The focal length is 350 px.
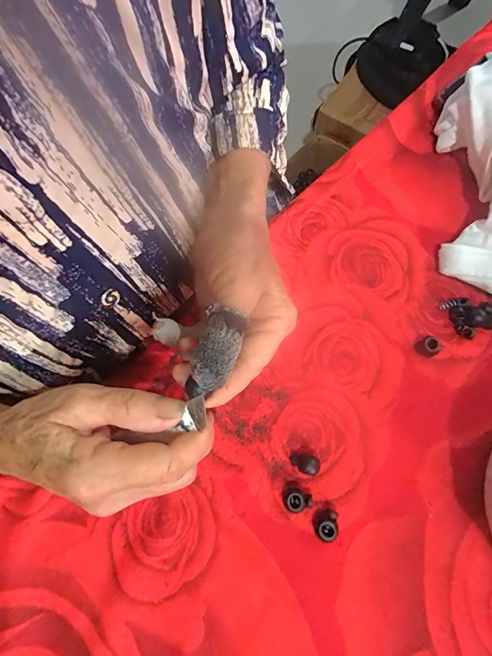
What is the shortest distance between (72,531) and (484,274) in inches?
13.45

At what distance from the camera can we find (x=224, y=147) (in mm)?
253

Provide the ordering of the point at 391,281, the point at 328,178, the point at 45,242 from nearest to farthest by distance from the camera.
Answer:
the point at 45,242 → the point at 391,281 → the point at 328,178

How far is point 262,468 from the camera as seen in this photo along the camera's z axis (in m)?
0.249

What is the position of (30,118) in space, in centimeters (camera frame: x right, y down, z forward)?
(-8.7, -8.5, 14.2)

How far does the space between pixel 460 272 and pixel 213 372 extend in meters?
0.208

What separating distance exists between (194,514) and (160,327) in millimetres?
130

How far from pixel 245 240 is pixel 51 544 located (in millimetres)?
236

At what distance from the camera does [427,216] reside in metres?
0.295

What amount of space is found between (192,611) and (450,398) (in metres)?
0.229

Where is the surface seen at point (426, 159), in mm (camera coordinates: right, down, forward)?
(162, -150, 314)

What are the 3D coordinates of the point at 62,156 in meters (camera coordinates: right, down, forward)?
(-0.083, -0.077, 0.159)

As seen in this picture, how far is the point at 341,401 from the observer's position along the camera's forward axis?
262 mm

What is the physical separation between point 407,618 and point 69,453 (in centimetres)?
22.9

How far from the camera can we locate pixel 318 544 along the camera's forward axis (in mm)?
237

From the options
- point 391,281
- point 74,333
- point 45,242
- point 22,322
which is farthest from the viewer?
point 391,281

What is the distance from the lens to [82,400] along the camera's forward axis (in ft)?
0.596

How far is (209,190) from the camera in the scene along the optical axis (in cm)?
24.8

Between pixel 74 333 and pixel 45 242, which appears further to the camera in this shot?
pixel 74 333

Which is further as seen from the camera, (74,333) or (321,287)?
(321,287)

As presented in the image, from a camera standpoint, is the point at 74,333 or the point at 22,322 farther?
the point at 74,333

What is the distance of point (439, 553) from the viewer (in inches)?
9.07

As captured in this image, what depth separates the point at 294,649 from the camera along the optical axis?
0.219 metres
